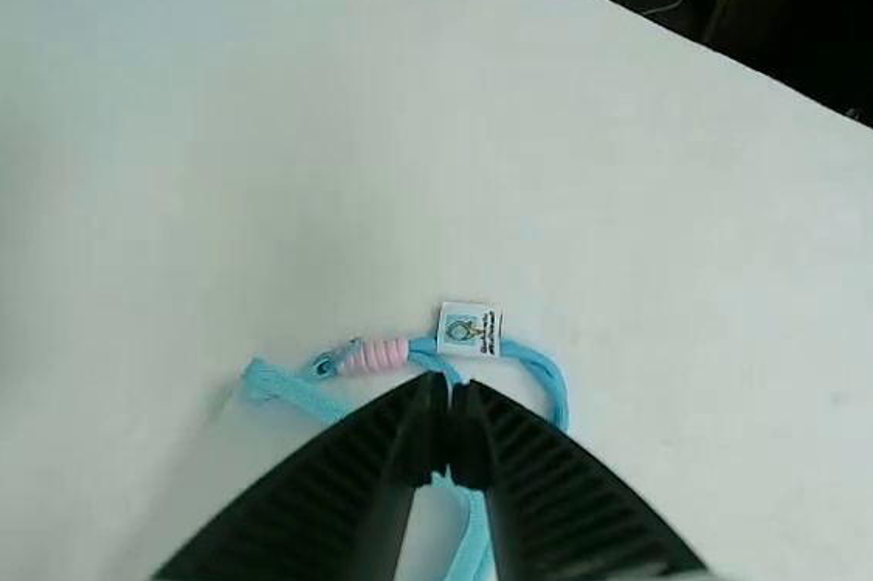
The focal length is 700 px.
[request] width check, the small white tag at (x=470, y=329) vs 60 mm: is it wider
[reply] No.
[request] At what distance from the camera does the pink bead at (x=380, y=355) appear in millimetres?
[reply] 324 mm.
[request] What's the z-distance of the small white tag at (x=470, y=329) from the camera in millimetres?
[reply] 328 mm.
